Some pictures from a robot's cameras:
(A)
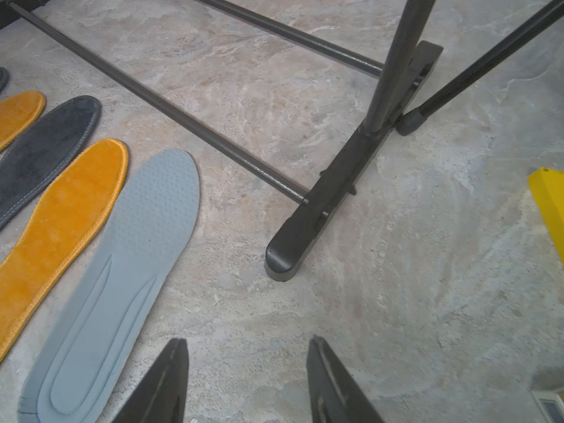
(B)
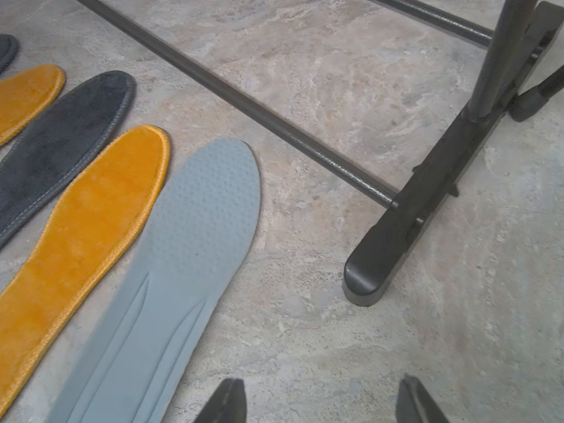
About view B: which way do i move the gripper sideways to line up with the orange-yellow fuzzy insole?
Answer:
left
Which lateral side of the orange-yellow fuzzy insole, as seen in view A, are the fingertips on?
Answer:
right
